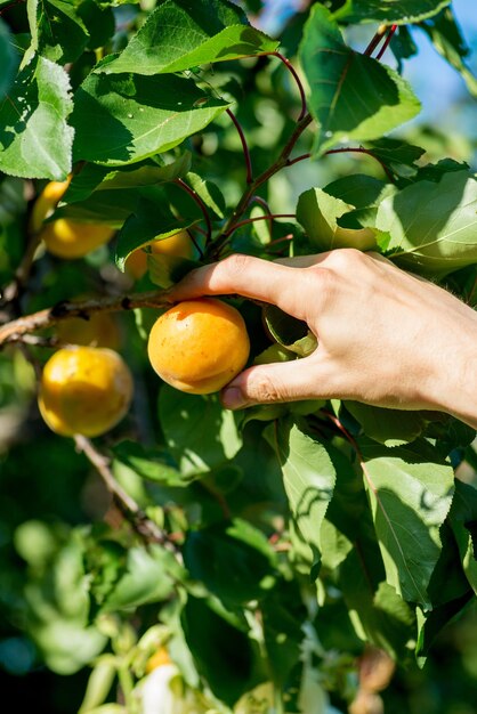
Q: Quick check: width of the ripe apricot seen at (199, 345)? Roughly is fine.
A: Close to 46 millimeters.
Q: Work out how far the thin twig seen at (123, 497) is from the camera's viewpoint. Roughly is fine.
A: Depth: 729 millimeters.
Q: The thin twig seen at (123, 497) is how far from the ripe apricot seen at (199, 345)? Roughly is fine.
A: 223 millimeters
